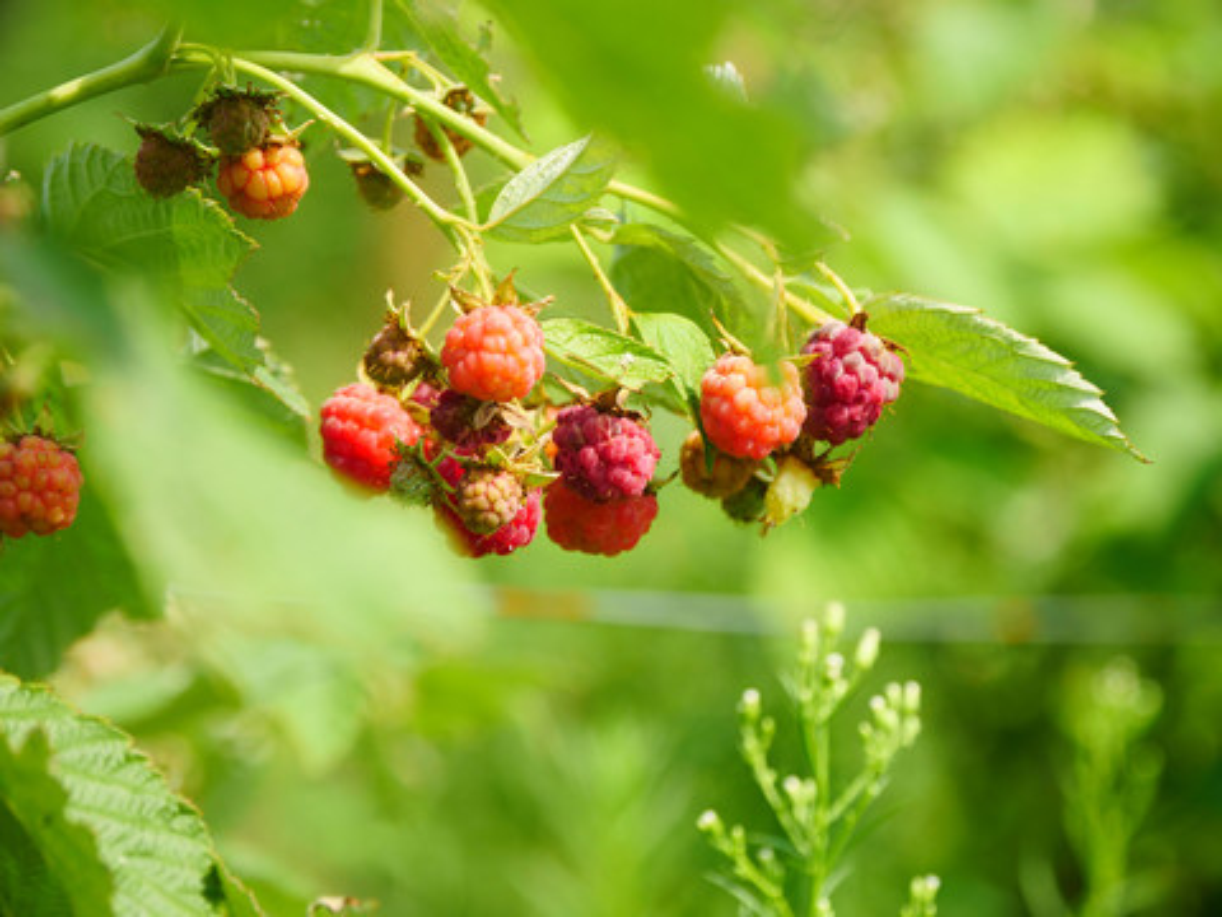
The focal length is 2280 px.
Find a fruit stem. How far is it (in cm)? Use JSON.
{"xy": [362, 146], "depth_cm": 35.3}
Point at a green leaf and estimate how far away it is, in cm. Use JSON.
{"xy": [996, 368], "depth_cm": 36.6}
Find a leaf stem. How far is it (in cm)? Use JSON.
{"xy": [604, 281], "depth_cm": 37.0}
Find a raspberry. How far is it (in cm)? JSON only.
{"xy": [849, 380], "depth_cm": 35.6}
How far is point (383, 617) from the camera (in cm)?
23.2
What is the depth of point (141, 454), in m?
0.233
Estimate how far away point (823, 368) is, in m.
0.359
